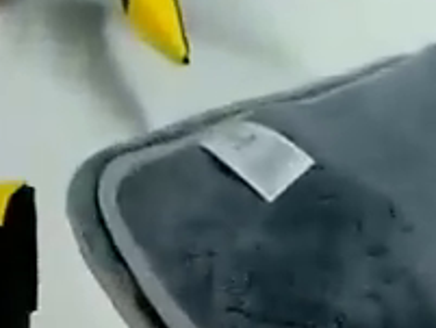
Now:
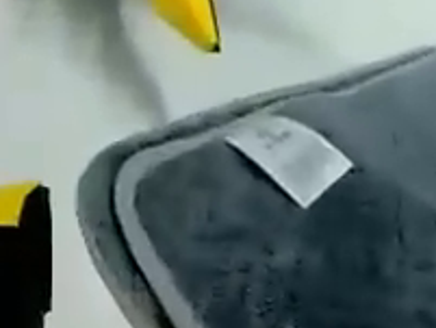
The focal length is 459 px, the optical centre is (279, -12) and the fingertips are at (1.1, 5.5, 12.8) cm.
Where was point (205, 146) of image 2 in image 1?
[181, 151]
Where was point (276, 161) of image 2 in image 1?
[244, 161]
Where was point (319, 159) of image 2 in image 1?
[283, 158]
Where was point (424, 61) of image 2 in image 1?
[392, 70]
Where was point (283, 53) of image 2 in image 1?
[252, 65]
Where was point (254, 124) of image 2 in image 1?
[225, 130]
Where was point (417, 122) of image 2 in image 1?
[383, 125]
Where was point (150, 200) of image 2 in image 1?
[131, 199]
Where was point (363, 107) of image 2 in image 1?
[330, 113]
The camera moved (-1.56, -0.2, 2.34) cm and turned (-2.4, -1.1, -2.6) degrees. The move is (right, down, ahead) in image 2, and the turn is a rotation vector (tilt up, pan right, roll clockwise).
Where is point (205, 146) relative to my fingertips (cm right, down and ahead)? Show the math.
Match in image 1: (181, 151)
Lens distortion: too large to triangulate
Depth by eye ≈ 19.5 cm
Right of the camera ≈ -3.3 cm
Down from the camera ≈ 7.1 cm
Offset = (right, down, depth) − fingertips = (-3.3, 7.1, 19.5) − (1.1, 5.5, 12.8) = (-4.4, 1.6, 6.7) cm
Would closing now pinch that exact spot? no
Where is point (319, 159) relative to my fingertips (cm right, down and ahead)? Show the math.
Match in image 1: (283, 158)
Lens distortion: too large to triangulate
Depth by eye ≈ 19.1 cm
Right of the camera ≈ 1.8 cm
Down from the camera ≈ 7.5 cm
Offset = (right, down, depth) − fingertips = (1.8, 7.5, 19.1) − (1.1, 5.5, 12.8) = (0.7, 2.0, 6.3) cm
Would closing now pinch that exact spot? no
